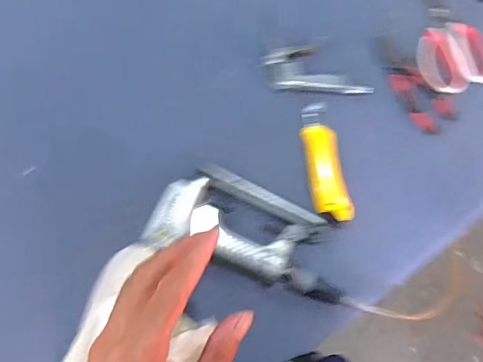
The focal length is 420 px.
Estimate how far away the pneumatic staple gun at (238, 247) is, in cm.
53.1
